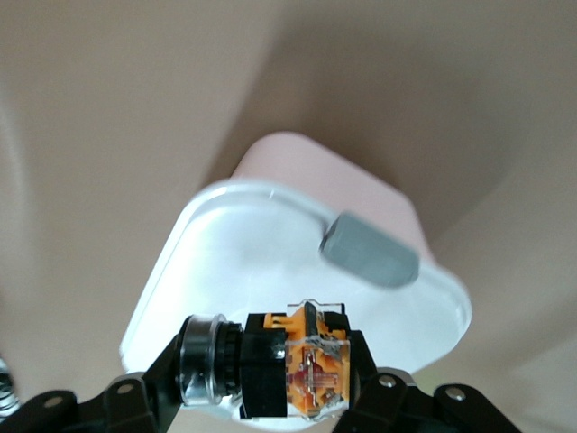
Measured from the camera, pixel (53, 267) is 534 mm away.
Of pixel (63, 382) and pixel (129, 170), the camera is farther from pixel (63, 382).
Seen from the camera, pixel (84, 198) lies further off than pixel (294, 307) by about 285 mm.
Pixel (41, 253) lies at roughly 515 mm from the camera.
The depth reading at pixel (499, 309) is 456 mm.
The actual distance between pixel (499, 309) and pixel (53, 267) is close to 647 mm.
